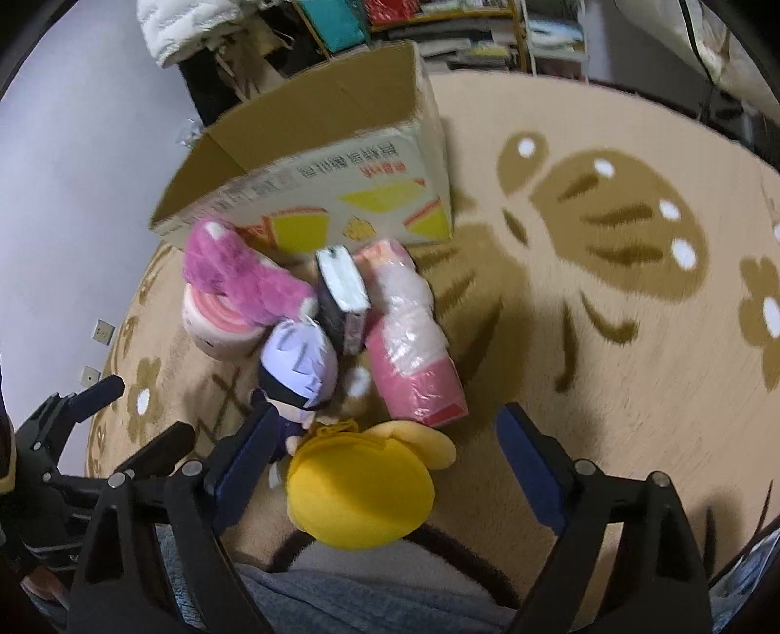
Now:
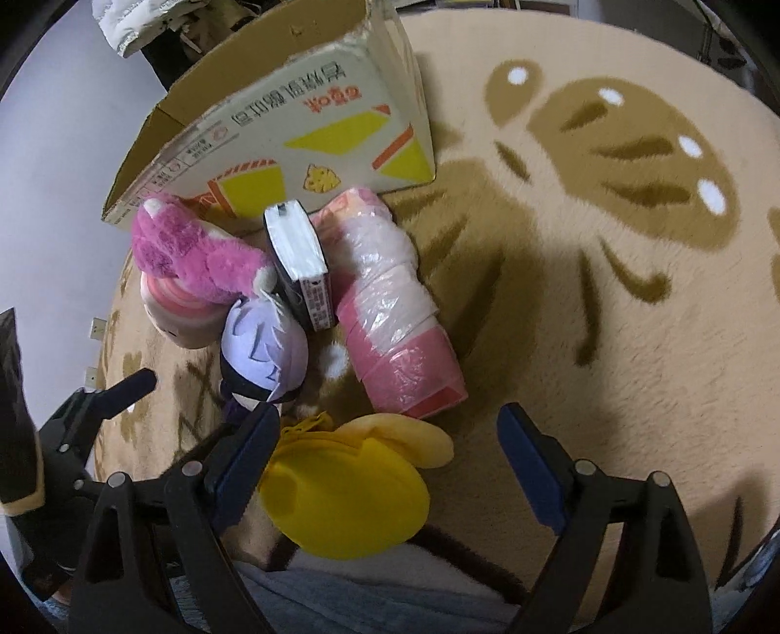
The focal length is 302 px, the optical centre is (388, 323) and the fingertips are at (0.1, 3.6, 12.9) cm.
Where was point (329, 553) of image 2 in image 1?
[343, 543]
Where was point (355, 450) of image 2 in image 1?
[380, 447]
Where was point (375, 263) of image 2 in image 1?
[402, 304]
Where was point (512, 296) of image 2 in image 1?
[507, 337]
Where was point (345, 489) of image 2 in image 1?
[369, 478]
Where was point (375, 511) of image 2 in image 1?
[391, 499]
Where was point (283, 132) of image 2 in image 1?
[339, 188]
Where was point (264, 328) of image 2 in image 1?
[308, 347]
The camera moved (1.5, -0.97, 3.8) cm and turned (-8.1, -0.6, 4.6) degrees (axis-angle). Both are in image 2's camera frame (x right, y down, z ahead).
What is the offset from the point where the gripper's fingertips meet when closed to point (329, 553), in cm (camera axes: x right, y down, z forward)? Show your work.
In image 1: (343, 543)
Lens distortion: too large to triangulate
Depth by eye ≈ 11.9 cm
Right of the camera ≈ -3.0 cm
Down from the camera ≈ 11.7 cm
From the fingertips = (right, down, depth) − fingertips = (-3.0, 11.7, 11.9) − (0.1, 3.6, 12.9) = (-3.1, 8.1, -1.0) cm
If I closed now, would that point be between the fingertips? no
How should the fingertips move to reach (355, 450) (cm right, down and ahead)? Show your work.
In image 1: (380, 447)
Lens distortion: small
With the camera's turn undone = (380, 447) rotated by (8.1, 0.6, -4.6) degrees = (391, 400)
Shift in y = 400 − 450 = -50 px
Pixels from centre = 400 − 323 = 77 px
Depth = (focal length × move down − pixels from centre × move ahead) / shift = (302 × (-0.97) − 77 × 3.8) / (-50) = (-292.94 − 292.6) / (-50) = -585.54 / (-50) = 11.7 cm
Right of the camera ≈ -1.4 cm
Down from the camera ≈ 5.3 cm
From the fingertips = (right, down, depth) − fingertips = (-1.4, 5.3, 11.7) − (0.1, 3.6, 12.9) = (-1.5, 1.7, -1.2) cm
If I closed now, would that point be between the fingertips? maybe
